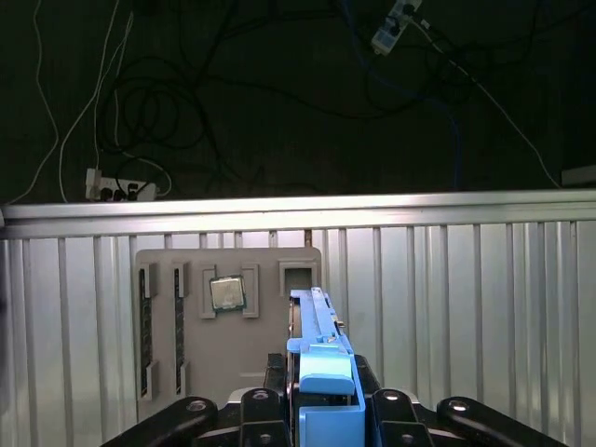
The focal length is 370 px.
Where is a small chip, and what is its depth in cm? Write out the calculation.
Location: (228, 297)
Edge pixels: (225, 276), (229, 309)
Size in pixels = sqrt((229 - 225)**2 + (309 - 276)**2) = 33 px
Real size ~ 3.6 cm
Depth = focal length * real size / size in pixels = 370 * 3.6 / 33 = 40.4 cm
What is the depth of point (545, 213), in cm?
43.6
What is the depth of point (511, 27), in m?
1.282
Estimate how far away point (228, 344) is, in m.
0.413
